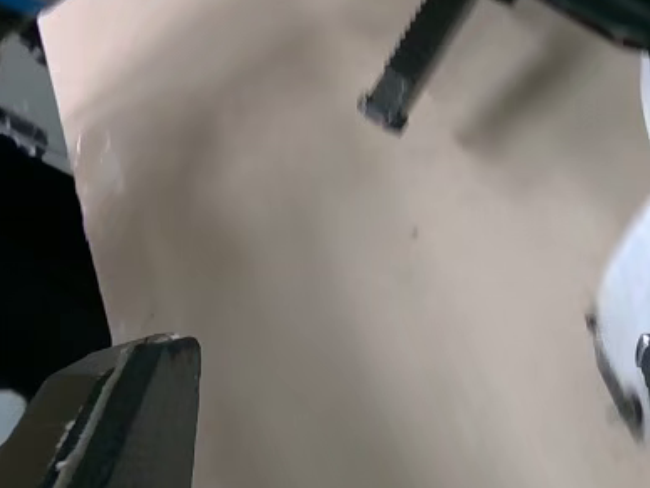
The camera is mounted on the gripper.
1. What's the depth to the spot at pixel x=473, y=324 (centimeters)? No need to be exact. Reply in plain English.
In camera coordinates, the spot at pixel x=473, y=324 has a depth of 16 cm.
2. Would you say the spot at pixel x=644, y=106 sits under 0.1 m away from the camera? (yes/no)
No
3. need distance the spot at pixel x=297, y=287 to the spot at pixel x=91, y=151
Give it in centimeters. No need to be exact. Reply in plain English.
The estimated distance from the spot at pixel x=91, y=151 to the spot at pixel x=297, y=287 is 14 cm.
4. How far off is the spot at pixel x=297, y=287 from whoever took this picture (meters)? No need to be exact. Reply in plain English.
The spot at pixel x=297, y=287 lies at roughly 0.20 m from the camera.
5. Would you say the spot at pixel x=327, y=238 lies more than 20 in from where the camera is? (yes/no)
No
